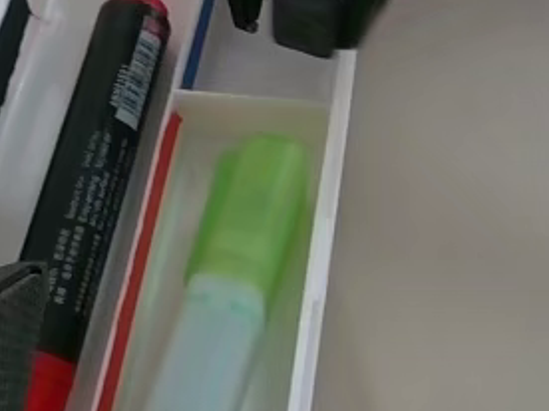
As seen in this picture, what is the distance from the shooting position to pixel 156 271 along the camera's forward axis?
7.01 inches

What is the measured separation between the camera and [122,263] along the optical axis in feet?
0.602

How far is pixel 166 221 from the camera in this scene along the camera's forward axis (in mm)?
183

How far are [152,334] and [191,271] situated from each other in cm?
1.8

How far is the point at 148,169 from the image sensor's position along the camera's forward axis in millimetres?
195

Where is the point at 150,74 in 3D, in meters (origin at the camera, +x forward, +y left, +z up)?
(0.193, 0.031, 0.032)

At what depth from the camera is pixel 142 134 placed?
189 millimetres

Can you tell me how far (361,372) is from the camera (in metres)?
0.170

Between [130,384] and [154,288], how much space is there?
0.023 m

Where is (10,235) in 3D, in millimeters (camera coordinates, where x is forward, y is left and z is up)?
(195, 66, -7)

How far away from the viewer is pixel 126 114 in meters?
0.183

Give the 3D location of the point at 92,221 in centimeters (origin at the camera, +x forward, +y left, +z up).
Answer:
(17.1, 4.0, -0.4)

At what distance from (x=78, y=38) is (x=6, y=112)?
0.096ft

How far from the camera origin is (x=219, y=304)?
161 mm

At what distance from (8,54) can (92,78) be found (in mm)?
34

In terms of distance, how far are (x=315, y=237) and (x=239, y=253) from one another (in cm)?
1.7

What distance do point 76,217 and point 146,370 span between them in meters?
0.036

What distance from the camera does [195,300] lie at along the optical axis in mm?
163
